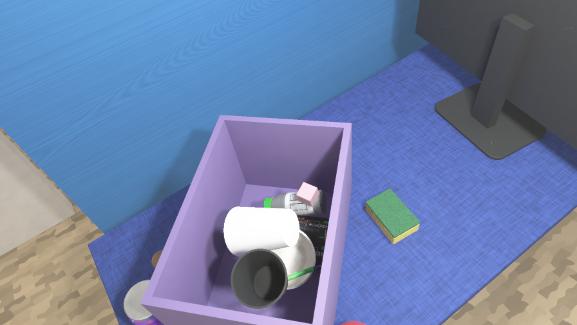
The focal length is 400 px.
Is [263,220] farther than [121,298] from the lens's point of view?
No

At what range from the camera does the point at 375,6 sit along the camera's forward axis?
50.43 inches

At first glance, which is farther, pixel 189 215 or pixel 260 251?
pixel 189 215

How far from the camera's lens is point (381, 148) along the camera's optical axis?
98.2cm

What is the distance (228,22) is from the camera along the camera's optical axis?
3.308 ft

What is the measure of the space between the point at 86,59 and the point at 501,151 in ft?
3.087

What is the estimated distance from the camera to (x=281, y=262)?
1.930 feet

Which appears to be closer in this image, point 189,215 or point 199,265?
point 189,215

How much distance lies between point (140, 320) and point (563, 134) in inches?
34.48

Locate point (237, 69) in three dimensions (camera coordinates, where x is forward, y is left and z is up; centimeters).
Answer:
(111.7, 14.0, 25.6)

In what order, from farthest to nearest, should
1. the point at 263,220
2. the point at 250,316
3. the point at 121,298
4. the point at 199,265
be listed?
the point at 121,298
the point at 199,265
the point at 263,220
the point at 250,316

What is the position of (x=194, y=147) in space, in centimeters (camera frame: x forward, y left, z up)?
(120.0, 28.1, 4.5)

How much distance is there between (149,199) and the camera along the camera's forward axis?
122.4cm

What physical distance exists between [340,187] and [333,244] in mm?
102

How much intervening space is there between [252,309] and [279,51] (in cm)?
71.9

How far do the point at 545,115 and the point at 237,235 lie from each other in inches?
26.44

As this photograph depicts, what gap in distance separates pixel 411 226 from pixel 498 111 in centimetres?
36.3

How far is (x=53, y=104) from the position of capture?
88.1 cm

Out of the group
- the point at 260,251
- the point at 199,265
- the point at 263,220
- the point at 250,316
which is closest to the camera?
the point at 250,316

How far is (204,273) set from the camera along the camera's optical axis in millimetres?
759

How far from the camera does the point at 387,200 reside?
0.850m

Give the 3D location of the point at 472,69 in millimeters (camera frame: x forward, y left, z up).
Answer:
(963, -441, 222)

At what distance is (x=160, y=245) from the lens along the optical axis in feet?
2.908
